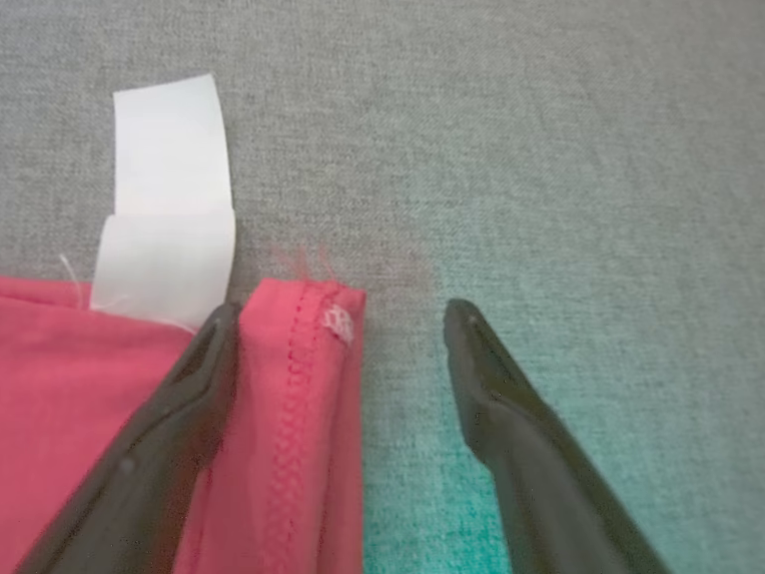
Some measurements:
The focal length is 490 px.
Let's figure out how wide the white tag @ (163, 263) is. Answer in a sentence.
I'd say 2.5 centimeters.
What's the camera's distance to the white tag @ (163, 263)? Tell me briefly.
Close to 10.1 centimeters.
